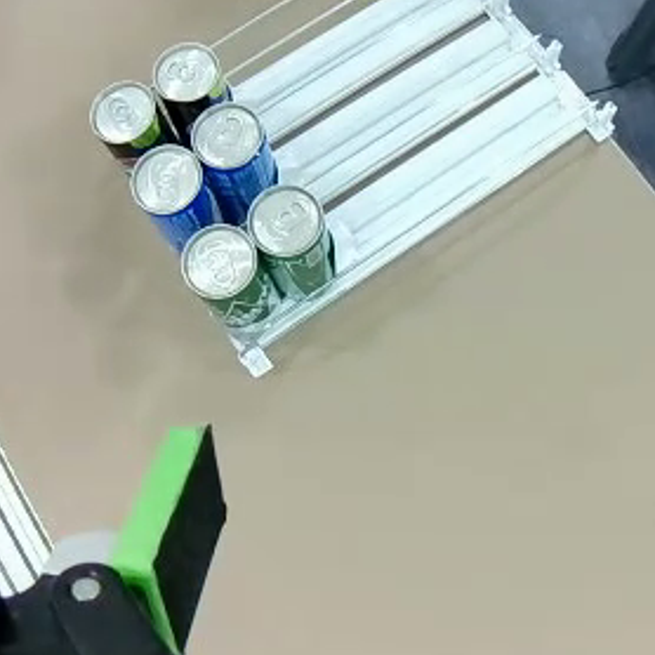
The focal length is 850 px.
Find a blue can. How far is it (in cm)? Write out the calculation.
Position in the image: (232, 147)
Edges: (206, 173), (269, 149)
Size in the image = √((269 - 206)² + (173 - 149)²) = 67 px
Real size ≈ 4.8 cm
Depth = focal length × real size / size in the image = 850 × 4.8 / 67 = 60.9 cm
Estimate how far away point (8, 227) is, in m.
0.704
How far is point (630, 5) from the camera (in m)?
1.831
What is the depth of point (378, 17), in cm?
77.8
